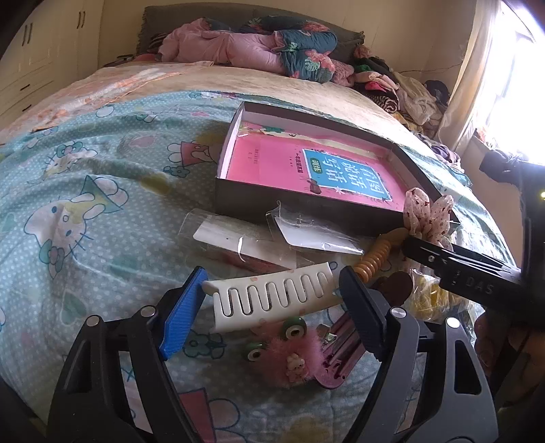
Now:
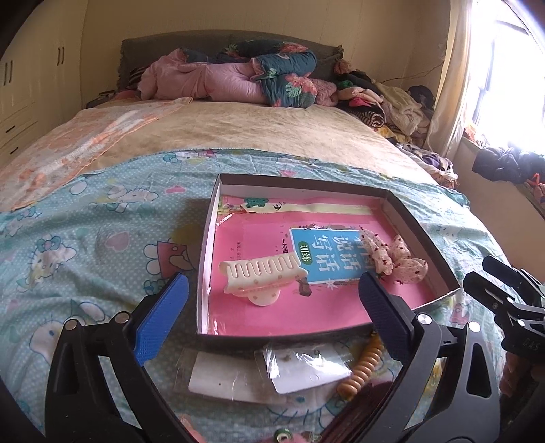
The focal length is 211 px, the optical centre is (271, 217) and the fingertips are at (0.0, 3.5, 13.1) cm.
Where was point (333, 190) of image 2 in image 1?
[343, 132]
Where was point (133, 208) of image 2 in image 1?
[161, 118]
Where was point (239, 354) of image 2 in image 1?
[251, 220]
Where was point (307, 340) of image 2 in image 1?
[318, 214]
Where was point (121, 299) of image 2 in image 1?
[140, 174]
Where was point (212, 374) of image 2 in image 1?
[220, 229]
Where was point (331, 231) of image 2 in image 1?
[340, 158]
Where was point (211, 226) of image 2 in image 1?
[233, 133]
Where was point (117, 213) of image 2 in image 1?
[145, 123]
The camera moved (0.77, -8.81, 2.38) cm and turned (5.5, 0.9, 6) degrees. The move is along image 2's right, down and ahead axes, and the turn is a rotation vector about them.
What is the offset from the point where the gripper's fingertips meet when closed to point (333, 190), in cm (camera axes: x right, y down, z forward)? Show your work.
Same point in image 1: (343, 132)
Lens distortion: too large to triangulate
Depth ~ 33.0 cm
Right of the camera ~ 10.0 cm
Down from the camera ~ -4.3 cm
Offset = (right, down, depth) - fingertips = (10.0, -4.3, 33.0) - (0.0, 3.5, 13.1) = (10.0, -7.8, 19.9) cm
Would closing now pinch that exact spot? no
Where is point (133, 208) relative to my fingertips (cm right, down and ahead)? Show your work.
Same point in image 1: (161, 118)
Lens distortion: too large to triangulate
Depth ~ 23.6 cm
Right of the camera ~ -18.4 cm
Down from the camera ~ -1.2 cm
Offset = (right, down, depth) - fingertips = (-18.4, -1.2, 23.6) - (0.0, 3.5, 13.1) = (-18.4, -4.7, 10.5) cm
Would closing now pinch that exact spot? no
